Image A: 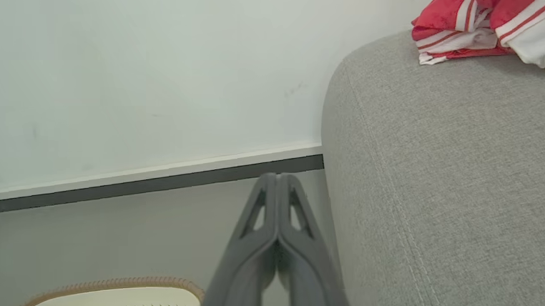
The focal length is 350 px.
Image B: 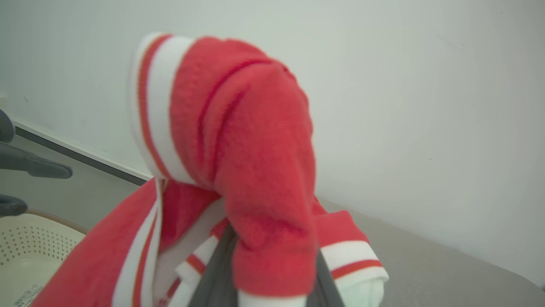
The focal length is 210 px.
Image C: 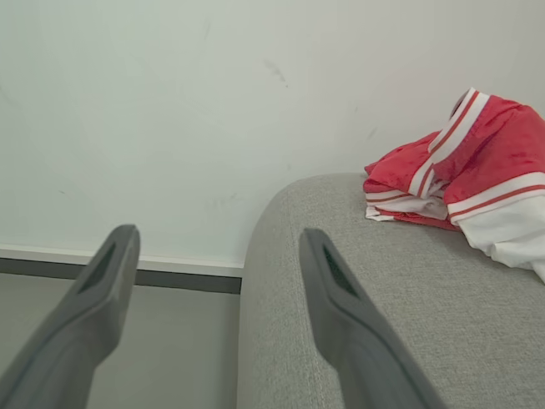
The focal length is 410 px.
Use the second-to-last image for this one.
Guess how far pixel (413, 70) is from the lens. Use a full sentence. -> Pixel (413, 70) sits 52.5 centimetres from the camera.
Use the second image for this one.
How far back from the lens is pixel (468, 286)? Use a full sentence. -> From the lens, pixel (468, 286) is about 48.5 centimetres away.
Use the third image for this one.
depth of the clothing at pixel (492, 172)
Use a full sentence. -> The image puts the clothing at pixel (492, 172) at a depth of 34.6 centimetres.
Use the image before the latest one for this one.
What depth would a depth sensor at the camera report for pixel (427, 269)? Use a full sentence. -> The distance from the camera to pixel (427, 269) comes out to 46.9 centimetres.
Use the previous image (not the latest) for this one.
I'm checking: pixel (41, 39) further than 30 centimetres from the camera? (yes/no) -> Yes.
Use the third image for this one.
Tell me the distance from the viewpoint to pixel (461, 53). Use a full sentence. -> In camera coordinates, pixel (461, 53) has a depth of 61.6 centimetres.
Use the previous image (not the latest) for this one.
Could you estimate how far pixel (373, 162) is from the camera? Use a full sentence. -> Pixel (373, 162) has a depth from the camera of 64.1 centimetres.
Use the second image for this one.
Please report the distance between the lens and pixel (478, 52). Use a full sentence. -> The scene depth at pixel (478, 52) is 47.7 centimetres.
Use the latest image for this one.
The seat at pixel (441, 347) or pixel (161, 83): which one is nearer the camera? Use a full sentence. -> Between the seat at pixel (441, 347) and pixel (161, 83), the lens is nearest to the seat at pixel (441, 347).
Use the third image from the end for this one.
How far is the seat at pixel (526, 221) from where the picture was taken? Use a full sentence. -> The seat at pixel (526, 221) lies at roughly 20.2 centimetres from the camera.
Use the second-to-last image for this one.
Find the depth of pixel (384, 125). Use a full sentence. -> The range from the camera to pixel (384, 125) is 59.4 centimetres.
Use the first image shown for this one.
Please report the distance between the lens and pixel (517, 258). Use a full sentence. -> The distance from the camera to pixel (517, 258) is 19.0 centimetres.
